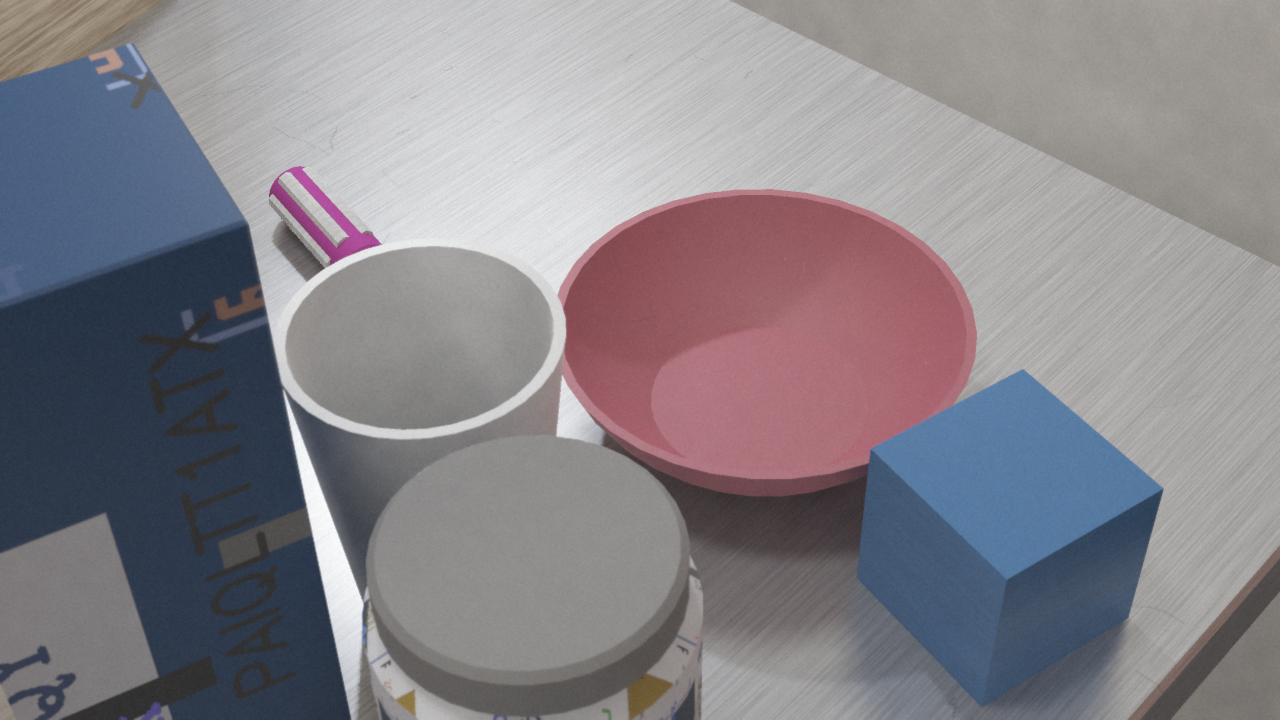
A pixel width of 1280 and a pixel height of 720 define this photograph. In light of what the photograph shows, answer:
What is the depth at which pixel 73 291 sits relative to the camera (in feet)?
1.108

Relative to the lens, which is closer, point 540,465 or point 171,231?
point 171,231

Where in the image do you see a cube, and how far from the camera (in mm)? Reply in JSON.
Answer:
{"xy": [1004, 534], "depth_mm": 467}

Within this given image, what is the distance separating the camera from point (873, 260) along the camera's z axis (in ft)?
1.922

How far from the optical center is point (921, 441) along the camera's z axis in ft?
1.610

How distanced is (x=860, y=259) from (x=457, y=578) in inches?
9.42

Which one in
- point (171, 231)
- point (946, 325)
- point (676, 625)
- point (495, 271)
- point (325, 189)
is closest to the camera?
point (171, 231)

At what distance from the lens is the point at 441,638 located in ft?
1.243

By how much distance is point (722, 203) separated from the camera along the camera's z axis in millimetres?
593

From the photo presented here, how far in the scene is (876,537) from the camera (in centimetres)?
50.6

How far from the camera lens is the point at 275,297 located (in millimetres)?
616

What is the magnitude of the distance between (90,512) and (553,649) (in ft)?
0.320

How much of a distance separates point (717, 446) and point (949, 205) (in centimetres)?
14.6

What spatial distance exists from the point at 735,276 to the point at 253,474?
242mm

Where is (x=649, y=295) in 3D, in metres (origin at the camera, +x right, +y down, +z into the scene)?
(0.003, -0.021, 0.589)

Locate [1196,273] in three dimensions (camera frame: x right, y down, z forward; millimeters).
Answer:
(186, -29, 619)

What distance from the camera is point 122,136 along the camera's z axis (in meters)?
0.367

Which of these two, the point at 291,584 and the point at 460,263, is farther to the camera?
the point at 460,263
